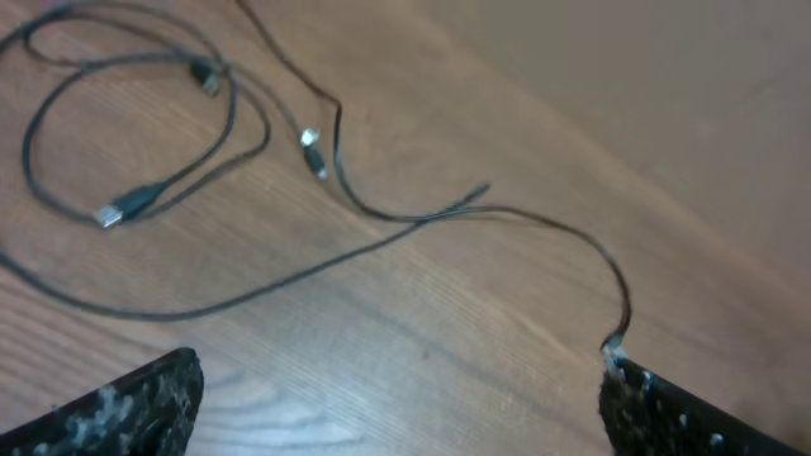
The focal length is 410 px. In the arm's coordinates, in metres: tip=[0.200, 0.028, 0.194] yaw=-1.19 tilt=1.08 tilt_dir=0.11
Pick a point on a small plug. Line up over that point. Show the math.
Small plug: at (136, 200)
Going straight down, the gripper lands at: (255, 443)
Offset right in the image ≈ -0.108 m
Offset up in the image ≈ 0.144 m
Image right, in the arm's axes = (cos(yaw), sin(yaw)) = (cos(-1.19), sin(-1.19)) = (0.372, -0.928)
Image up, in the arm's axes = (-sin(yaw), cos(yaw)) = (0.928, 0.372)
Move = offset right * image right + offset up * image up = -0.108 * (0.372, -0.928) + 0.144 * (0.928, 0.372) = (0.093, 0.154) m
Goal = tip + move = (0.200, 0.028) + (0.093, 0.154) = (0.293, 0.182) m
Length of the move = sqrt(0.093^2 + 0.154^2) = 0.180 m
Lined up already (within 0.02 m)? 0.180 >= 0.02, so no
